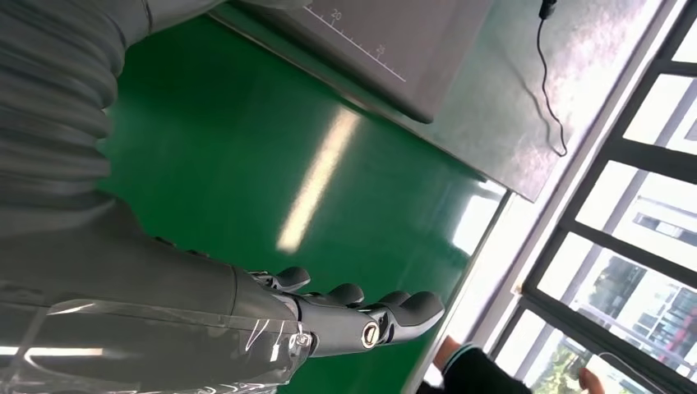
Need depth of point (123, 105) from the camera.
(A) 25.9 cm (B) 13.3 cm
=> (A) 25.9 cm
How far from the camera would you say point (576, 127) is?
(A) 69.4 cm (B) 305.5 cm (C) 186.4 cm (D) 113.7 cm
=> (A) 69.4 cm
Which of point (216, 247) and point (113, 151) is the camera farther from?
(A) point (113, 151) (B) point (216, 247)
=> (B) point (216, 247)
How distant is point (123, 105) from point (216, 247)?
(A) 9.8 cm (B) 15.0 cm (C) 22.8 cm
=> (B) 15.0 cm
